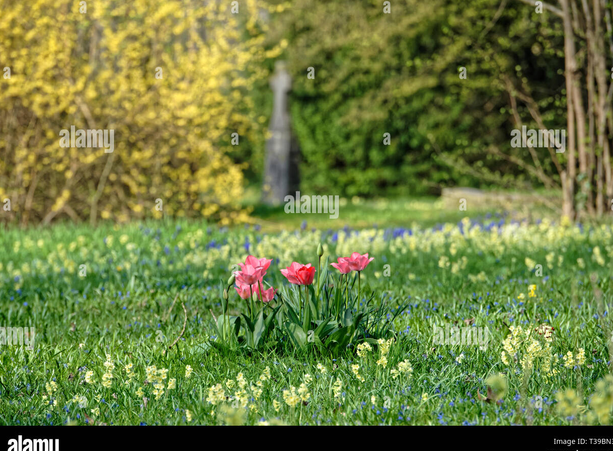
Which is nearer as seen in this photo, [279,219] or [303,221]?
[303,221]

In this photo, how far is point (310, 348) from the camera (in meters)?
2.98

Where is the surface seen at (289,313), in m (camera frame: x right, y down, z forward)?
(-0.07, 0.38, 2.98)

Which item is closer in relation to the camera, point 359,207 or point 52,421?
point 52,421

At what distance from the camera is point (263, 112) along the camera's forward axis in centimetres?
1610

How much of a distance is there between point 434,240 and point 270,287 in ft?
10.8

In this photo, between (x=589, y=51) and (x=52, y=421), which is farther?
(x=589, y=51)

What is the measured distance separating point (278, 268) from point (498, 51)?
9.65 metres

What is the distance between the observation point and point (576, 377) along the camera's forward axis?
8.72 ft

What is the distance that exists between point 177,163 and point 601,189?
508 centimetres

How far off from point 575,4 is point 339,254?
4152 mm

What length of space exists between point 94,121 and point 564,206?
552 cm

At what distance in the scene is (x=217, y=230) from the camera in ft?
25.1

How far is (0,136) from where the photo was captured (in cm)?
809

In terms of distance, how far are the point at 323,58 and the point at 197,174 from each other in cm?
661

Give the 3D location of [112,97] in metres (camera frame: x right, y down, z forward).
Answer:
(-2.29, -1.51, 8.19)

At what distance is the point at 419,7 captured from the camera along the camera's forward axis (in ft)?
35.0

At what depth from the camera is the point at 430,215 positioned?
11080 mm

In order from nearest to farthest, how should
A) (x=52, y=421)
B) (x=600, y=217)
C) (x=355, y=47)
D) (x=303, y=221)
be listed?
(x=52, y=421)
(x=303, y=221)
(x=600, y=217)
(x=355, y=47)

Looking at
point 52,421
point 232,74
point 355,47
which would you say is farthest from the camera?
point 355,47

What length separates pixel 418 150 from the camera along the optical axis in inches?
593

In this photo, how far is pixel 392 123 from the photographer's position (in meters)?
14.7

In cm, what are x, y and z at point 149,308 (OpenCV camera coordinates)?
(-97, 51, 428)
